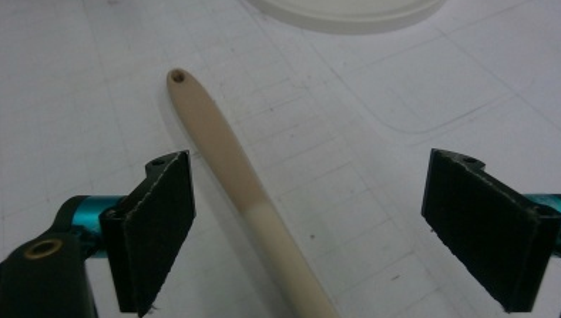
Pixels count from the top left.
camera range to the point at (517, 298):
2.7 in
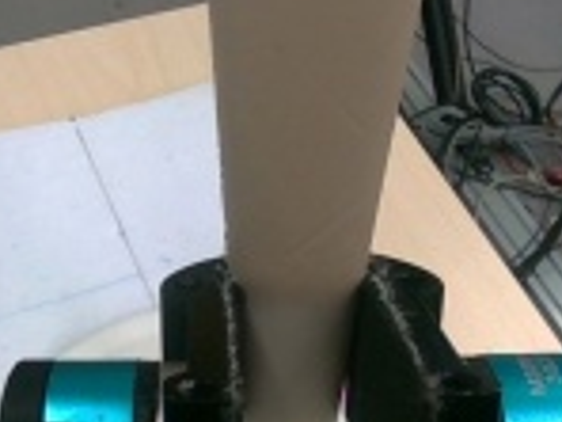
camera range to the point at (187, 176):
20.4 in
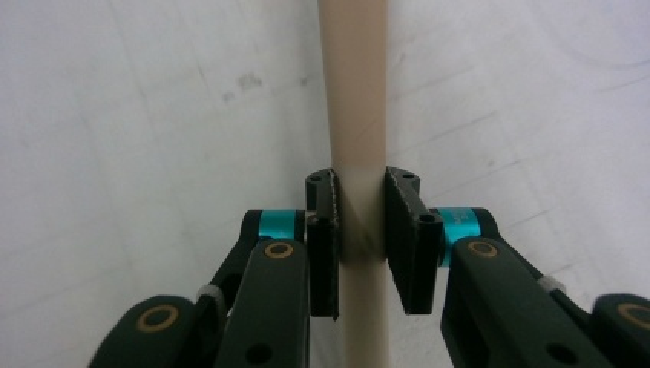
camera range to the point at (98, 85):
5.2 in
